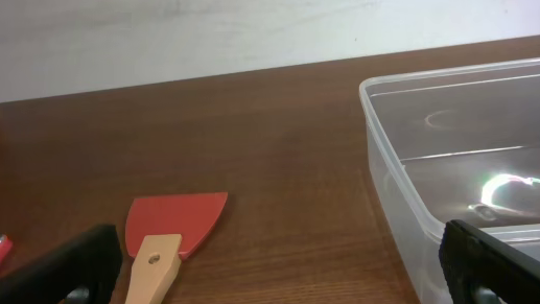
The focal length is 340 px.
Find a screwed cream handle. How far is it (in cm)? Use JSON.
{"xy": [158, 261], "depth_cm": 27.3}
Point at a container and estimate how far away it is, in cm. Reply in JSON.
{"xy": [492, 134], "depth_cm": 35.1}
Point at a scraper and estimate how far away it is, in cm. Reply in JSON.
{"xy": [171, 219], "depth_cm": 31.2}
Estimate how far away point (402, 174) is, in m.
0.213
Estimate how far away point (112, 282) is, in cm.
9.1
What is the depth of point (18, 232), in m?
0.344
